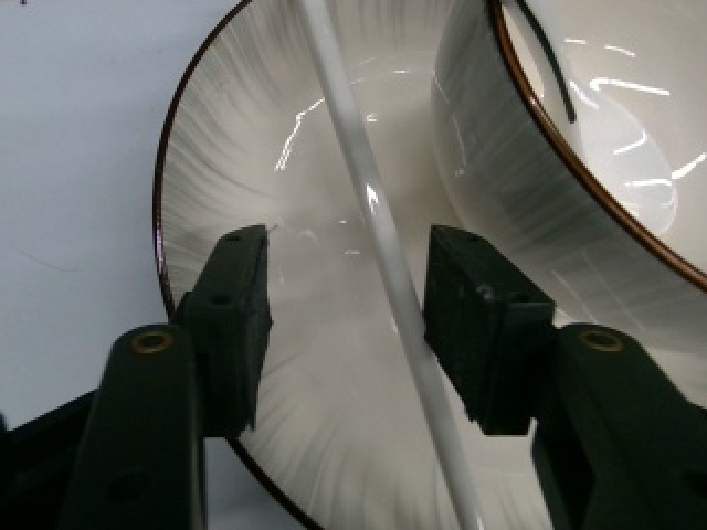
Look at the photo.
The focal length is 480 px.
measured depth of the spot at pixel column 3, row 235	4.7in
the spot at pixel column 401, row 60 / the spot at pixel column 674, row 336 distance	4.4in
the spot at pixel column 674, row 336 depth from viewpoint	3.8in
the spot at pixel column 12, row 391 camera depth	4.3in
the spot at pixel column 69, row 444 depth from viewpoint	2.4in
relative depth the spot at pixel column 401, row 60 wrt the spot at pixel column 553, row 182	2.9in
line length the spot at pixel column 12, row 391 to the spot at pixel column 3, row 235	1.6in
